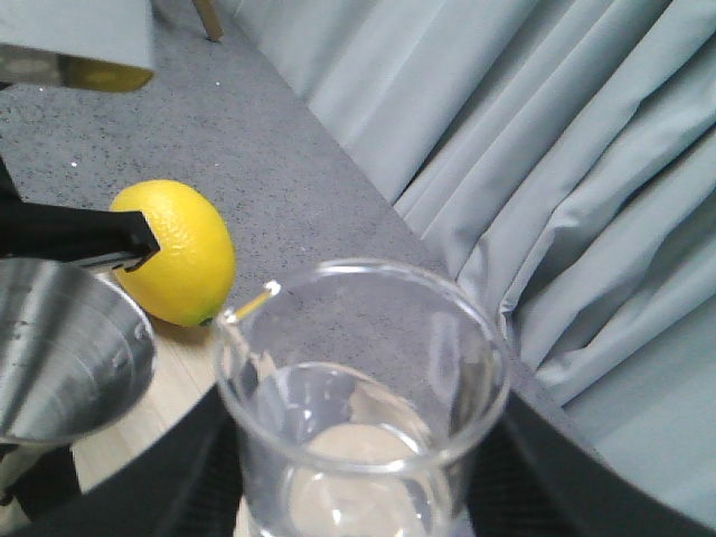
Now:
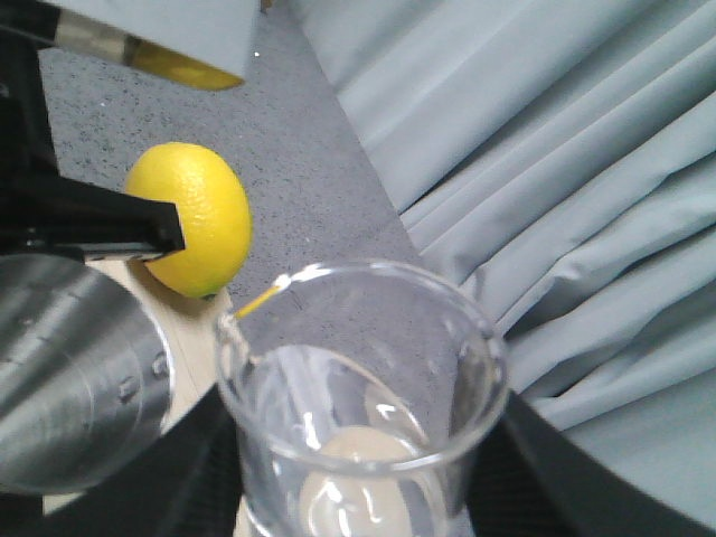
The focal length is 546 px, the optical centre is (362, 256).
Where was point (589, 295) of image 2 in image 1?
[594, 237]
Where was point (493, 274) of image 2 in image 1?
[496, 240]
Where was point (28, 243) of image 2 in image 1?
moved
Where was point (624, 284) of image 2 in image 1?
[625, 219]
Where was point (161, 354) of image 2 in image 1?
moved
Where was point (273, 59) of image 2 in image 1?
[236, 85]
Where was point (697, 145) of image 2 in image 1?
[663, 64]
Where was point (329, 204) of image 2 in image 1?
[318, 209]
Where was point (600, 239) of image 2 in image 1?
[590, 181]
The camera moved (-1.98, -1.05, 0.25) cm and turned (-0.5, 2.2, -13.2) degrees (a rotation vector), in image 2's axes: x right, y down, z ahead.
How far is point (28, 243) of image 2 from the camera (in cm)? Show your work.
In image 1: it moved, so can't triangulate
Depth by eye ≈ 13.8 cm
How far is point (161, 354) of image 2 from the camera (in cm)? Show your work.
In image 1: it moved, so can't triangulate
Depth by eye ≈ 11.8 cm
